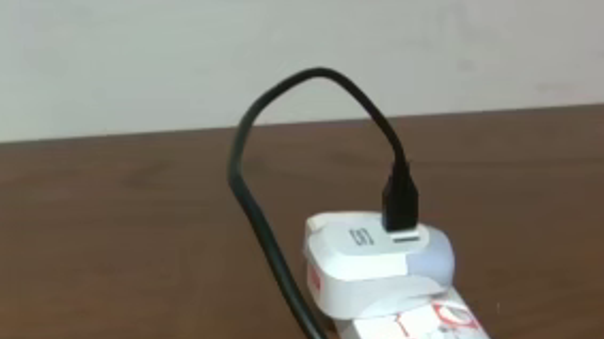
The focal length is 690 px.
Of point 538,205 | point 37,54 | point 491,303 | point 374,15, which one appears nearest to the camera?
point 491,303

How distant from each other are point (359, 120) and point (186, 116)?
0.497 ft

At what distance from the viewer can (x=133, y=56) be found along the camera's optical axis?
1.916 ft

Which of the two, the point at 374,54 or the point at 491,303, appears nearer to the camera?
the point at 491,303

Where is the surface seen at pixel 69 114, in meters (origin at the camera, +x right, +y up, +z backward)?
(-0.204, 0.050, -0.591)

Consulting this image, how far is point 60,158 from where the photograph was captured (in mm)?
549

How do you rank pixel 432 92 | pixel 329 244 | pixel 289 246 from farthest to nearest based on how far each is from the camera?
pixel 432 92
pixel 289 246
pixel 329 244

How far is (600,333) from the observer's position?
388 mm

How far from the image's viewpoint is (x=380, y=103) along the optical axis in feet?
2.17

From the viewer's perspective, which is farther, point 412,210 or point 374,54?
point 374,54

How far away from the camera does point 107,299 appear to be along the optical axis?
1.267 ft

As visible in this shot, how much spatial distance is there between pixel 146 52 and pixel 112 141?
81 mm

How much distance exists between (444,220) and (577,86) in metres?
0.28

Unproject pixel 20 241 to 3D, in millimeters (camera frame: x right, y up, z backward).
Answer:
(-187, -47, -436)

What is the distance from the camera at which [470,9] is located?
641 millimetres

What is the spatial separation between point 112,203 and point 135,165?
0.212ft

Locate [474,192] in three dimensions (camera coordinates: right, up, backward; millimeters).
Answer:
(119, -18, -523)

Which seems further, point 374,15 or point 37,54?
point 374,15

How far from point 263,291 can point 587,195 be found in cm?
25.5

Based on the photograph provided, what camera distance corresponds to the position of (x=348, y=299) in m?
0.34

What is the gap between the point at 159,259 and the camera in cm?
42.6

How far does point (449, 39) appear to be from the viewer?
64.9 centimetres

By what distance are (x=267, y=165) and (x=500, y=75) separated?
0.25 meters
